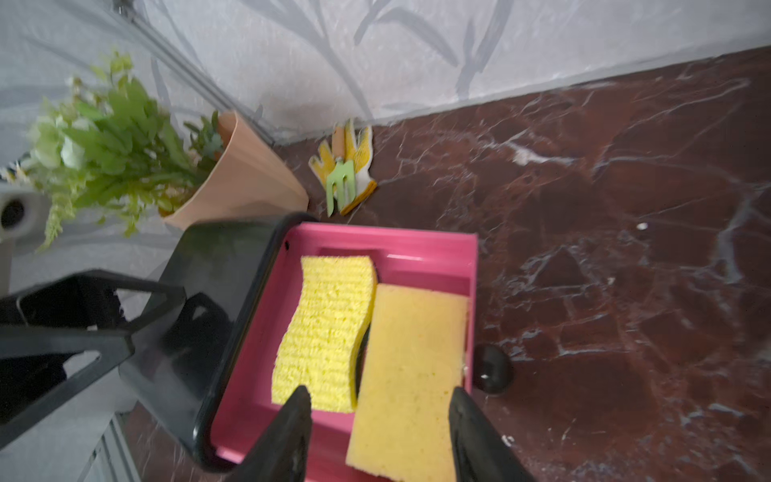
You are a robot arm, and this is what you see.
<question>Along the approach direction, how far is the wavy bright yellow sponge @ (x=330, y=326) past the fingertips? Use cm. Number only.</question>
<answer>10</answer>
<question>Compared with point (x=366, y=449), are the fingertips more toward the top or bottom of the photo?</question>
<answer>top</answer>
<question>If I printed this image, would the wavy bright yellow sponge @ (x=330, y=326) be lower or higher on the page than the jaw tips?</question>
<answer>higher</answer>
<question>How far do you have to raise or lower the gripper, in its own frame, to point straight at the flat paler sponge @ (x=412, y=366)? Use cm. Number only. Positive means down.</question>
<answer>7</answer>
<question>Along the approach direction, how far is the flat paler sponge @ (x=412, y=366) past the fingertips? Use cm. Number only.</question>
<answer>7</answer>
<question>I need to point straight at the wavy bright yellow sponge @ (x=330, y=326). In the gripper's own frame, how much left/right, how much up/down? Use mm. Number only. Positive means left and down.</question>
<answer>[38, 62]</answer>
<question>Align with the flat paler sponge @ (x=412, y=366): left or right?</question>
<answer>right</answer>
